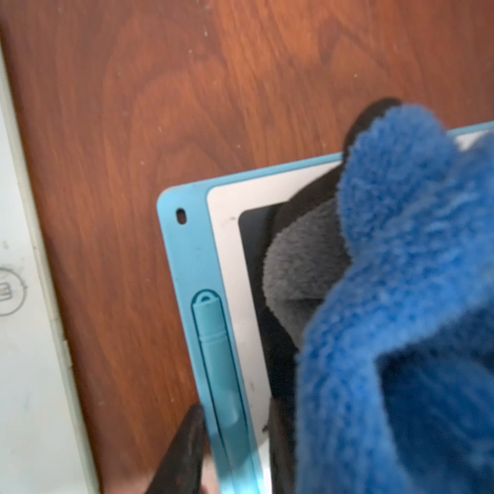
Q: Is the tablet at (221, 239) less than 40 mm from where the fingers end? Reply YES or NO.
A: NO.
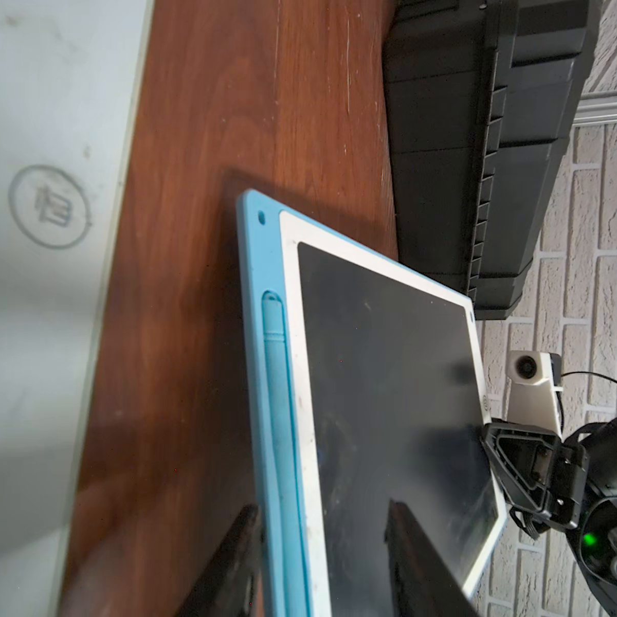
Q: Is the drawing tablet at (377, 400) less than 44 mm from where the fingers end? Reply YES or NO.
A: NO.
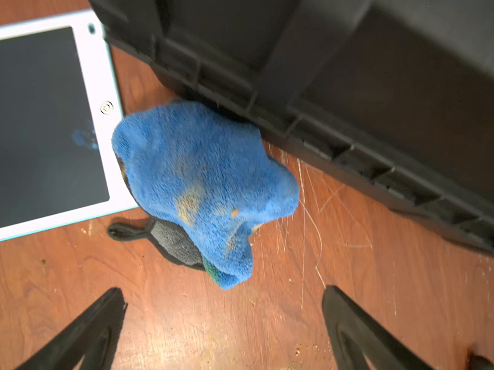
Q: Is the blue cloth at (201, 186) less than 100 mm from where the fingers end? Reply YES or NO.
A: YES.
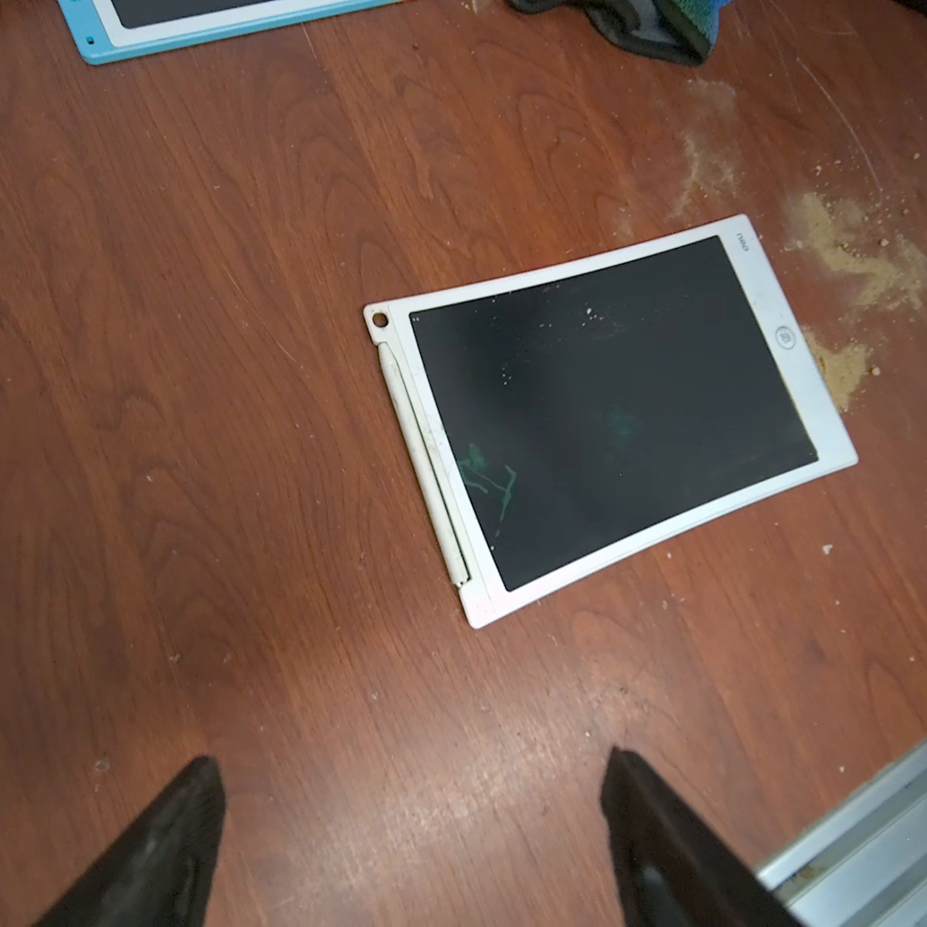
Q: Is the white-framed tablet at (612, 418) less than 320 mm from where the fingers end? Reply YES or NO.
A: YES.
